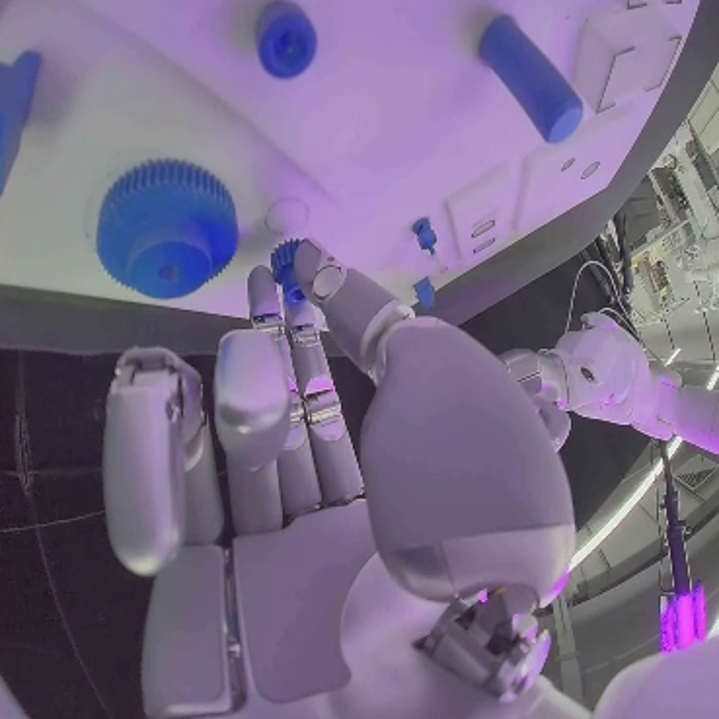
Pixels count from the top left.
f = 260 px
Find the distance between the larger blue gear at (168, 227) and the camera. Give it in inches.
The camera is 3.1in from the larger blue gear at (168, 227).
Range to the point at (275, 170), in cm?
Estimated at 10.0cm.
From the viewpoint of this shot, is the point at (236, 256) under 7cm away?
no
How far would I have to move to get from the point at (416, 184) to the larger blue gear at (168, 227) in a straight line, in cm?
13.2cm or so.
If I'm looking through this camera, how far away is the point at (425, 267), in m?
Somewhere near 0.266m.
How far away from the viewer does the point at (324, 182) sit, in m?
Looks like 0.114m.
